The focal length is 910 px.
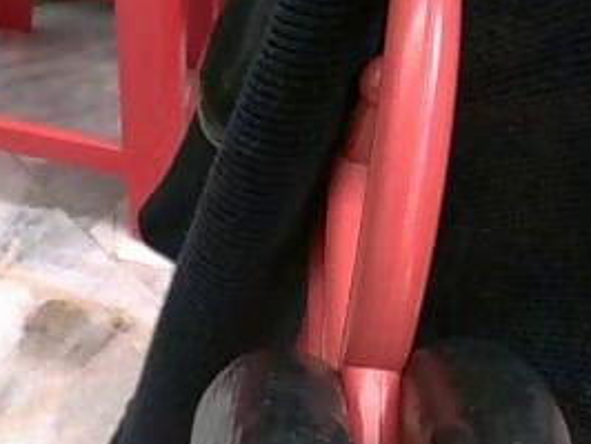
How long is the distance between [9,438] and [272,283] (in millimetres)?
854

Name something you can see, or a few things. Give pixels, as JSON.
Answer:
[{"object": "red hanger", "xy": [398, 180]}]

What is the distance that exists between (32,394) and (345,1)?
90.6 centimetres

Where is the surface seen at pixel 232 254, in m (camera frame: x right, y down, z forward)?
(-0.008, 0.004, 0.119)

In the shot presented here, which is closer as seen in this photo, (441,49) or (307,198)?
(441,49)

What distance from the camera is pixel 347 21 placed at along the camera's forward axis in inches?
3.96

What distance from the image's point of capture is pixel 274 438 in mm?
70

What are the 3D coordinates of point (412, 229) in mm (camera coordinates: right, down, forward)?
(12, 1, 92)

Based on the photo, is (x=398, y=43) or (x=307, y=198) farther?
(x=307, y=198)

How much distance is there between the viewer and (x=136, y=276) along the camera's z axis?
106.6 centimetres

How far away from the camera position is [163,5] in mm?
934

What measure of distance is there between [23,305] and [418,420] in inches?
38.67

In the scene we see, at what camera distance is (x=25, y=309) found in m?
1.004

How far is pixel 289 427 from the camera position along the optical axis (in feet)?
0.236

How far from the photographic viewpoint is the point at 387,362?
0.302ft

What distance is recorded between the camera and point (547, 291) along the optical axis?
11.7 cm
